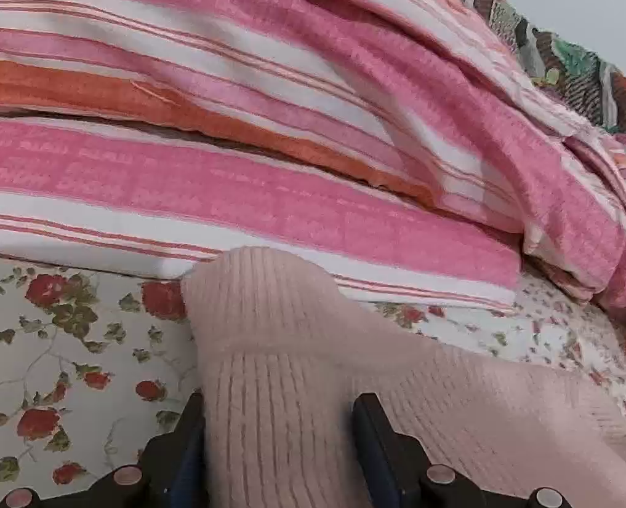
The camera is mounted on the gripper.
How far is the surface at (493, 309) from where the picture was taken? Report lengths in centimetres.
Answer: 25.4 centimetres.
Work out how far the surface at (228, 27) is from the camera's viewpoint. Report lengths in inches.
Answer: 6.8 inches.
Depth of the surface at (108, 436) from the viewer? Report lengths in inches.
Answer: 3.8 inches.
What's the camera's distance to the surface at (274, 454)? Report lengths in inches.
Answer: 3.5 inches.
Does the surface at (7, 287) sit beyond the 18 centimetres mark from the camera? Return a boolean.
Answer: False
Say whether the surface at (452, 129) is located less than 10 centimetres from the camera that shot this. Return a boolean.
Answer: False
